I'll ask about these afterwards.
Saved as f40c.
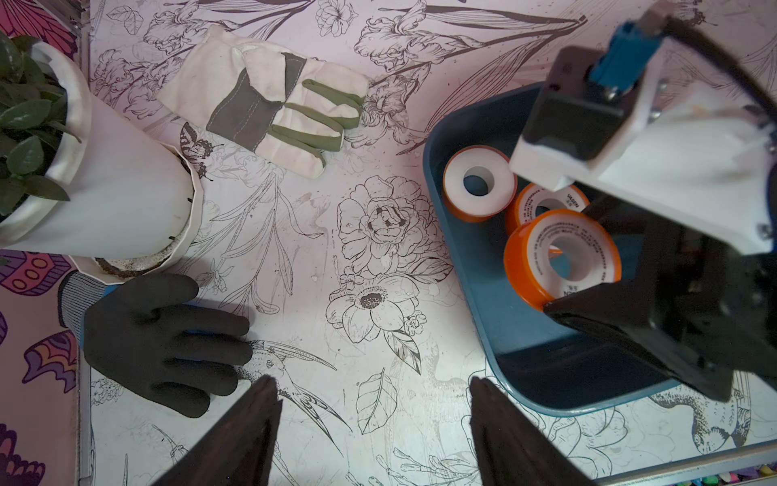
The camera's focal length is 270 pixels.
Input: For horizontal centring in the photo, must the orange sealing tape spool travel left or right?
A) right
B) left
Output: B)
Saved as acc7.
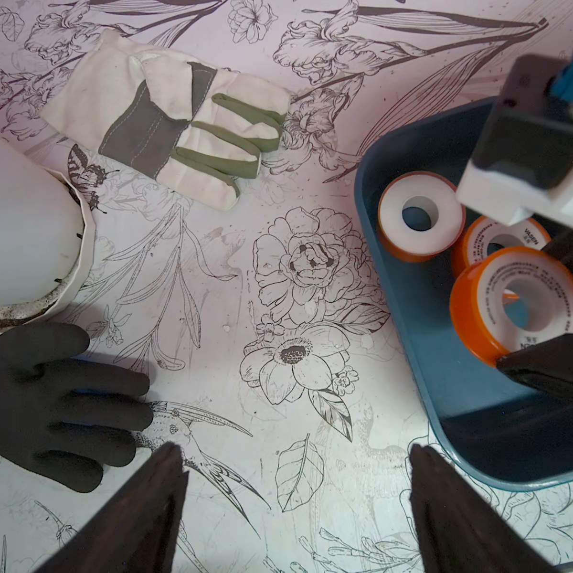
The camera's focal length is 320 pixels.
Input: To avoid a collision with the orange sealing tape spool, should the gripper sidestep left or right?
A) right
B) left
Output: B)
